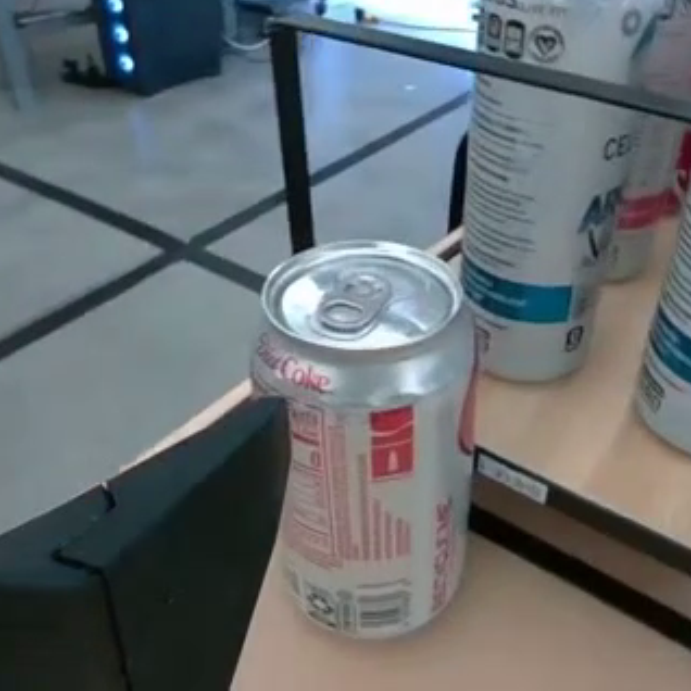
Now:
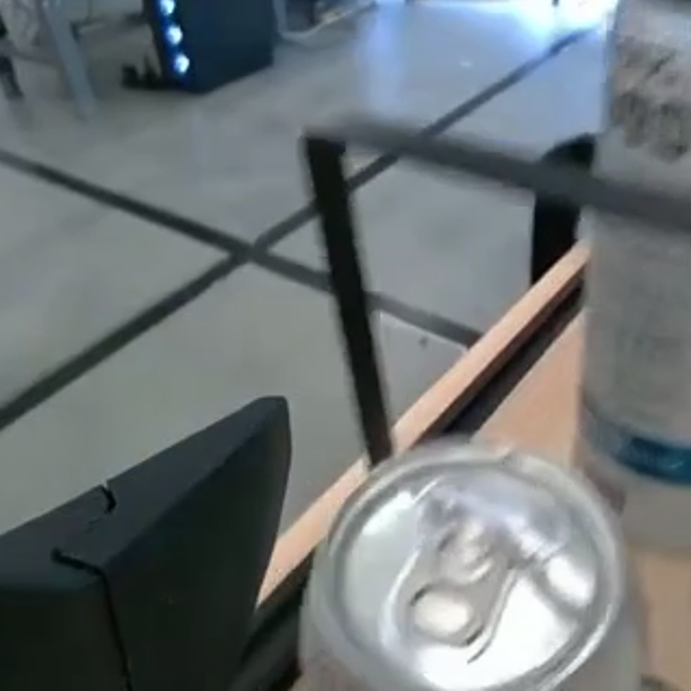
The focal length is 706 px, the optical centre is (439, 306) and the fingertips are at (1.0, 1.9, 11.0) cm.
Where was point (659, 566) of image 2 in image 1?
[508, 391]
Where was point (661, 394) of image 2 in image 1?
[512, 243]
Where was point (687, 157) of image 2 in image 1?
[523, 56]
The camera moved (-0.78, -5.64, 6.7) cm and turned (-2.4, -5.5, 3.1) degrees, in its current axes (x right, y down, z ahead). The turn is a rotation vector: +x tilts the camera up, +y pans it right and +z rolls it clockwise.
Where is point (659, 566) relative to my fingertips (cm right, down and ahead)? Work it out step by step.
Match in image 1: (508, 391)
Lens distortion: small
With the camera's turn undone = (508, 391) rotated by (2.4, 5.5, -3.1) degrees = (581, 356)
Disparity in y = 356 - 566 = -210 px
Pixels from centre = 356 - 306 = 50 px
Depth = (focal length × move down - pixels from centre × move ahead) / disparity = (706 × (-5.64) - 50 × 6.7) / (-210) = (-3981.84 - 335) / (-210) = -4316.84 / (-210) = 20.6 cm
Right of the camera = (x - centre x) × depth / focal length = (659 - 439) × 20.6 / 706 = 6.4 cm
Down from the camera = (y - centre y) × depth / focal length = (566 - 306) × 20.6 / 706 = 7.6 cm
From the fingertips = (right, down, depth) - fingertips = (6.4, 7.6, 20.6) - (1.0, 1.9, 11.0) = (5.4, 5.7, 9.6) cm
Would the fingertips close on that exact spot? no
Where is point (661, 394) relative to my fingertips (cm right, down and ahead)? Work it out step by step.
Match in image 1: (512, 243)
Lens distortion: small
With the camera's turn undone = (512, 243) rotated by (2.4, 5.5, -3.1) degrees = (577, 206)
Disparity in y = 206 - 394 = -188 px
Pixels from centre = 206 - 306 = -100 px
Depth = (focal length × move down - pixels from centre × move ahead) / disparity = (706 × (-5.64) - (-100) × 6.7) / (-188) = (-3981.84 - (-670)) / (-188) = -3311.84 / (-188) = 17.6 cm
Right of the camera = (x - centre x) × depth / focal length = (661 - 439) × 17.6 / 706 = 5.5 cm
Down from the camera = (y - centre y) × depth / focal length = (394 - 306) × 17.6 / 706 = 2.2 cm
From the fingertips = (right, down, depth) - fingertips = (5.5, 2.2, 17.6) - (1.0, 1.9, 11.0) = (4.5, 0.3, 6.6) cm
Would the fingertips close on that exact spot? no
